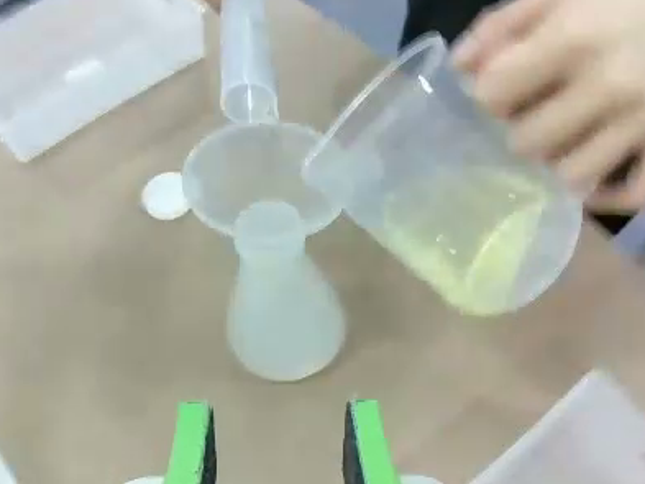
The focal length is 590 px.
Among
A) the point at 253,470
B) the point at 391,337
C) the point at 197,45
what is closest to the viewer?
the point at 253,470

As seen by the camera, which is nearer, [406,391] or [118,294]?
[406,391]

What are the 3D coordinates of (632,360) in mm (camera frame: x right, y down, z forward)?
(297, 105, 505)

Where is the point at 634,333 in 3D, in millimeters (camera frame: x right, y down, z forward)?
(305, 83, 520)

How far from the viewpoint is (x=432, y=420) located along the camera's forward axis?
48.0 centimetres

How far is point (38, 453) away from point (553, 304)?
0.497 metres

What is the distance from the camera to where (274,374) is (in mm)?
488

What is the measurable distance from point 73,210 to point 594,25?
54.5 centimetres

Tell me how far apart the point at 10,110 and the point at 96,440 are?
18.77 inches

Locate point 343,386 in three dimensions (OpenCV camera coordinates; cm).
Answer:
(1.9, 12.3, 49.8)

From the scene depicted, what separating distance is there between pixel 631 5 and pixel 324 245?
39.0 cm

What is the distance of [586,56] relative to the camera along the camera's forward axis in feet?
0.744

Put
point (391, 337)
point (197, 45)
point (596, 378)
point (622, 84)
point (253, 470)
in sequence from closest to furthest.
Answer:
point (622, 84) → point (596, 378) → point (253, 470) → point (391, 337) → point (197, 45)

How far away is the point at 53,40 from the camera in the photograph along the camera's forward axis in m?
0.745

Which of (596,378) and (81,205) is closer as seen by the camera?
(596,378)

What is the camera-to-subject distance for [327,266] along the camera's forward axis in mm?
562

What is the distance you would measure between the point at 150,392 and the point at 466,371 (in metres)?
0.280

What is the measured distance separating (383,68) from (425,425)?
440mm

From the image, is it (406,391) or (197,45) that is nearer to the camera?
(406,391)

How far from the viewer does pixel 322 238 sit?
0.581 meters

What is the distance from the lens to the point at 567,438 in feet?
1.531

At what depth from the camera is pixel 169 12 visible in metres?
0.734

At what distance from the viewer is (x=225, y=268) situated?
1.850 feet
